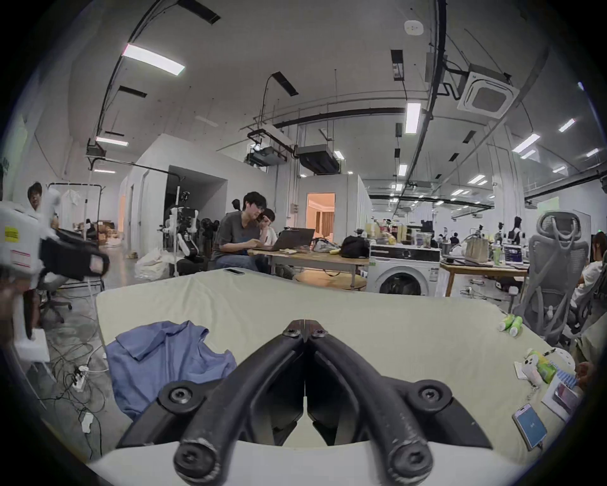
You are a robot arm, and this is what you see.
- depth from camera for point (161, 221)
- The depth is 322.4 cm.
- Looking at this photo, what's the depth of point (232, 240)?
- 161.3 cm.
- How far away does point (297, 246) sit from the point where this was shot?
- The camera is 166.7 cm from point (297, 246).
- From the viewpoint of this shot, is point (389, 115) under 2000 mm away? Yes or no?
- no
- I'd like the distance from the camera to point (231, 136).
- It's 595.7 cm away.
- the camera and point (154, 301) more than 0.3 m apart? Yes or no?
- yes
